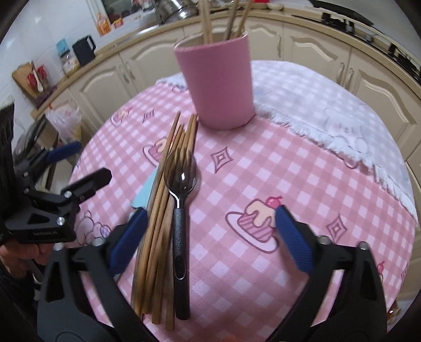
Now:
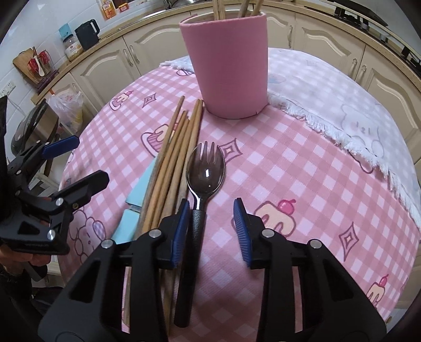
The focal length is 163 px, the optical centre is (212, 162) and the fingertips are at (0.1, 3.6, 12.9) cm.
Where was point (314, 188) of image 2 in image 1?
[299, 185]
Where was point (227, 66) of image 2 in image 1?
[215, 84]
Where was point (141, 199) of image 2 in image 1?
[145, 203]
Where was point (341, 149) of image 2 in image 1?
[324, 149]
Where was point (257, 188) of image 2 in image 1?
[247, 188]
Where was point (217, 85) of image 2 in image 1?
[208, 101]
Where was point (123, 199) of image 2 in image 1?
[129, 204]
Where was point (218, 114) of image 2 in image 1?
[211, 126]
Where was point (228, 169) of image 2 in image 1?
[221, 173]
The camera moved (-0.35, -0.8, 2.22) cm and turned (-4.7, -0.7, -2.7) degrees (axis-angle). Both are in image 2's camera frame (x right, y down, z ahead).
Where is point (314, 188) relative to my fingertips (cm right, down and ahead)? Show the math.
In image 1: (299, 185)
Lens distortion: too large to triangulate
Depth ≈ 12.3 cm
Right of the camera ≈ 9.1 cm
Down from the camera ≈ 2.3 cm
Offset = (right, down, depth) - fingertips = (9.1, 2.3, 12.3) - (0.1, 3.6, 12.9) = (9.0, -1.3, -0.6) cm
Between the fingers? no
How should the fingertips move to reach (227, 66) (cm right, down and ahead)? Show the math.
In image 1: (215, 84)
Lens distortion: too large to triangulate
Depth ≈ 12.1 cm
Right of the camera ≈ 1.3 cm
Down from the camera ≈ -8.2 cm
Offset = (right, down, depth) - fingertips = (1.3, -8.2, 12.1) - (0.1, 3.6, 12.9) = (1.2, -11.8, -0.8) cm
Between the fingers? no
